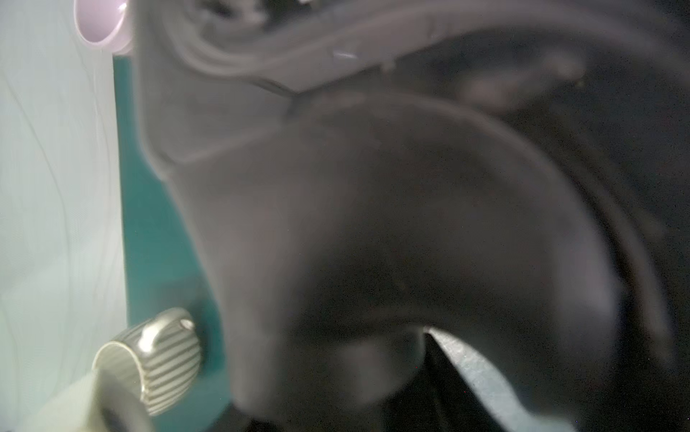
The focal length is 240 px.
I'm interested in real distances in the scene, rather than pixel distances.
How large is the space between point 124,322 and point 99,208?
0.18 m

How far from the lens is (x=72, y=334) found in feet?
1.16

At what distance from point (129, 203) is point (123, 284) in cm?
12.9

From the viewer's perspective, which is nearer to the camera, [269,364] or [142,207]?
[269,364]

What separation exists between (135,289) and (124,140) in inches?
8.49

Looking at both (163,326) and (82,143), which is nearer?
(163,326)

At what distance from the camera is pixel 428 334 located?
0.09 meters

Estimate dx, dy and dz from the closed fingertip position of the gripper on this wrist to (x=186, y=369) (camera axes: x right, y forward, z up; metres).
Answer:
(-0.198, 0.204, -0.128)

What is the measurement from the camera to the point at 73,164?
0.36 meters

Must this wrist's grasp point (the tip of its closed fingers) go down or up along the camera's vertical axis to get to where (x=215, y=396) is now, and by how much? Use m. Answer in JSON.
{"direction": "down", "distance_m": 0.176}

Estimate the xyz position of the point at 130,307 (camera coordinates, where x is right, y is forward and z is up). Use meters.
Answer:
(-0.328, 0.370, -0.132)

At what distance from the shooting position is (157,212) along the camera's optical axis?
35.9cm

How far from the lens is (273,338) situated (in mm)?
100

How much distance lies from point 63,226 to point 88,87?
0.683ft

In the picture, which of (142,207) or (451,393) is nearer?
(451,393)

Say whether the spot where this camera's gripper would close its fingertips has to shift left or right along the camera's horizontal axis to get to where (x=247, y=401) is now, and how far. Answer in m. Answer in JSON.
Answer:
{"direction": "left", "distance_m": 0.028}

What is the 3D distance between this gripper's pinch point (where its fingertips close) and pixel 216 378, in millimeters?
324

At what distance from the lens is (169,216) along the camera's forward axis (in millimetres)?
351

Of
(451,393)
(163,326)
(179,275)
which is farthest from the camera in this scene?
(179,275)

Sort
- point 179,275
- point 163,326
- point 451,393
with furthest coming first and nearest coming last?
point 179,275, point 163,326, point 451,393

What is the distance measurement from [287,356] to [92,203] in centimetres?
48.2

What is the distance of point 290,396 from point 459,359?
8.13 inches

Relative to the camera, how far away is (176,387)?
0.949ft

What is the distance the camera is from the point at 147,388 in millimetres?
265

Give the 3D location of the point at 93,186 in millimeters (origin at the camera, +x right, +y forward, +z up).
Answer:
(-399, 383, 42)

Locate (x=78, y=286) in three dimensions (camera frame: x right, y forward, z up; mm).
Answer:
(-400, 361, -101)

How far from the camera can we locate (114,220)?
40.0cm
